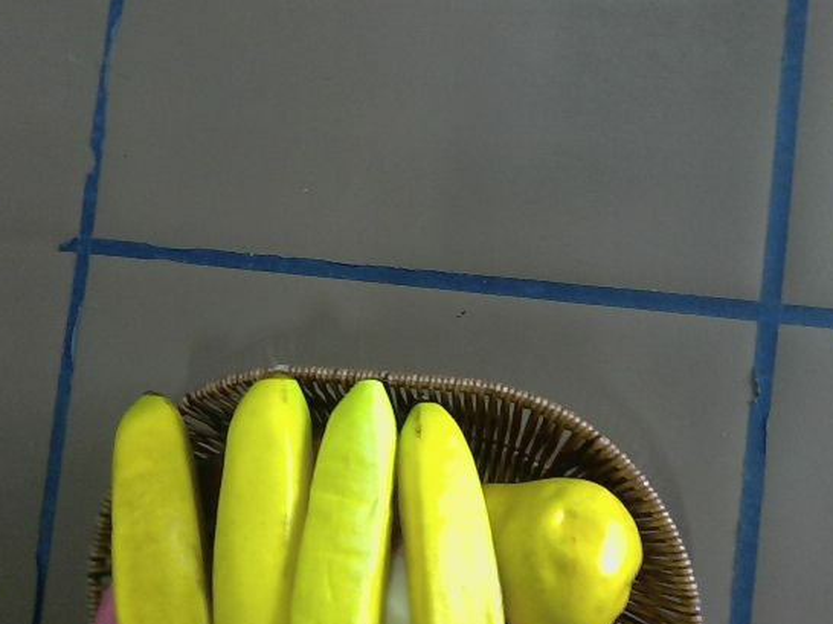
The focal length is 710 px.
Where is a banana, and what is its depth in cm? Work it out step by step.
Pixel: (261, 510)
Edges: (217, 519), (301, 529)
Span in the image = √((301 − 217)² + (529 − 519)²) = 85 px
Actual span ≈ 3.7 cm
Distance from the camera = focal length × actual span / span in the image = 710 × 3.7 / 85 = 30.9 cm
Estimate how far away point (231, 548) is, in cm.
30.1
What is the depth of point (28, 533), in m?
0.434
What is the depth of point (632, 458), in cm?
36.8
